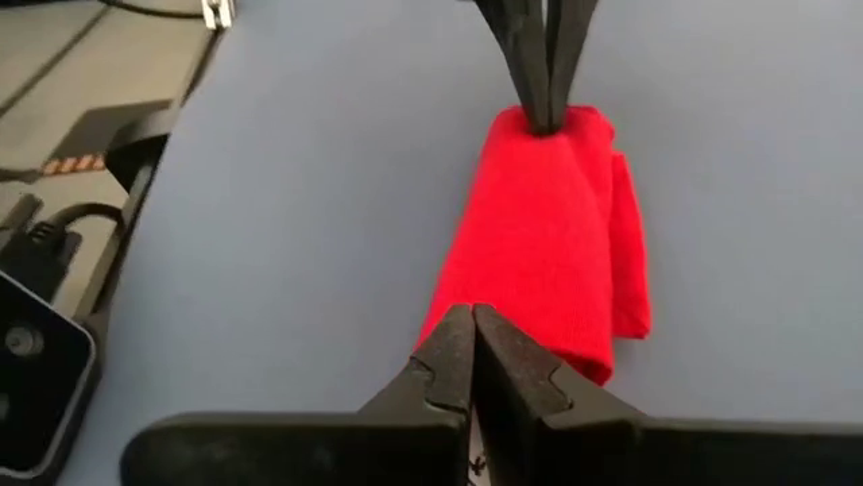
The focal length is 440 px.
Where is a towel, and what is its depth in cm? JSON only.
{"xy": [546, 258], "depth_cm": 12.7}
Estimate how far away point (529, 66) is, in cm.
16.1
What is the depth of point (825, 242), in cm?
16.2
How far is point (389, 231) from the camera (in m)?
0.18
